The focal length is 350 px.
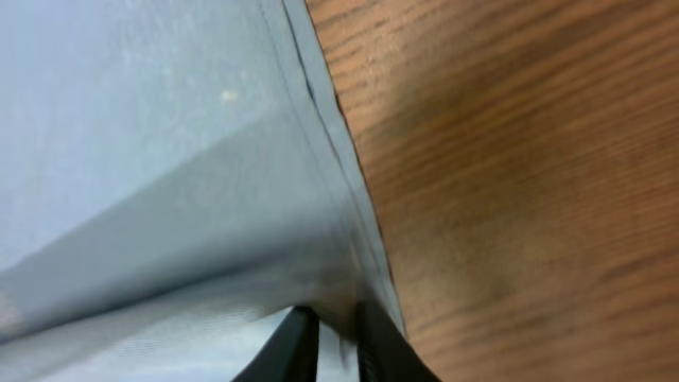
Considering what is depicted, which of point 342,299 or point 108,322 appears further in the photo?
point 108,322

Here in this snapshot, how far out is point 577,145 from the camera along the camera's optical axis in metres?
0.128

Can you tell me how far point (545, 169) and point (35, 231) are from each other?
26.9 centimetres

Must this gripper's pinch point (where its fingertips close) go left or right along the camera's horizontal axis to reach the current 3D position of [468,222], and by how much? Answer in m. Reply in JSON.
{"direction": "right", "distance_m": 0.056}

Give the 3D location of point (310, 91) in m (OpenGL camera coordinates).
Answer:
(-0.011, 0.041, -0.143)

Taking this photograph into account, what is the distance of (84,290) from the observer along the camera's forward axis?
0.205 m

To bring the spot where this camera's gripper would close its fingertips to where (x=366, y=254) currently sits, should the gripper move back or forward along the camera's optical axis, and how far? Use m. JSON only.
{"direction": "forward", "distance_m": 0.064}

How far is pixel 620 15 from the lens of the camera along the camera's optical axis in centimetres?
11.4

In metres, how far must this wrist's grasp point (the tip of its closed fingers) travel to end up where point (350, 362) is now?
0.101

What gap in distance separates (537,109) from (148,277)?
0.207m

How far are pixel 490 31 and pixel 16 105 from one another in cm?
22.8

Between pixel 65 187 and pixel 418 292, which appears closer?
pixel 418 292

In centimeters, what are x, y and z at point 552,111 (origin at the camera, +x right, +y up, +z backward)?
(8.0, 2.9, -12.7)

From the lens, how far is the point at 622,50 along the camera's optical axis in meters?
0.117

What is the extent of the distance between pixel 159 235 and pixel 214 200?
0.041 m

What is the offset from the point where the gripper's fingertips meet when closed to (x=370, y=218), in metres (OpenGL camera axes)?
(0.016, 0.022, -0.059)

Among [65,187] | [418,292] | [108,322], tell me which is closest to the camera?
[418,292]

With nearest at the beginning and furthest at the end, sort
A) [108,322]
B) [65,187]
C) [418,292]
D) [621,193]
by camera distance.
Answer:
[621,193] < [418,292] < [65,187] < [108,322]

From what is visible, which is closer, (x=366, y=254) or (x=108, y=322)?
(x=366, y=254)

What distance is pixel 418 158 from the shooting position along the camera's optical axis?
0.466 feet

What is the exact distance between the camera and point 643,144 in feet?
0.407

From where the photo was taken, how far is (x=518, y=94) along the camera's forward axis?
12.8 cm

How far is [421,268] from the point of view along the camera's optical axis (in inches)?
6.15

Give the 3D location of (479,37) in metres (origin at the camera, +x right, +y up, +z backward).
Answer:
(0.052, 0.055, -0.125)

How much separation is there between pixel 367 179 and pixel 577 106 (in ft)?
0.272

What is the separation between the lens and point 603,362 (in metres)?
0.151

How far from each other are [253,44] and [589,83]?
129mm
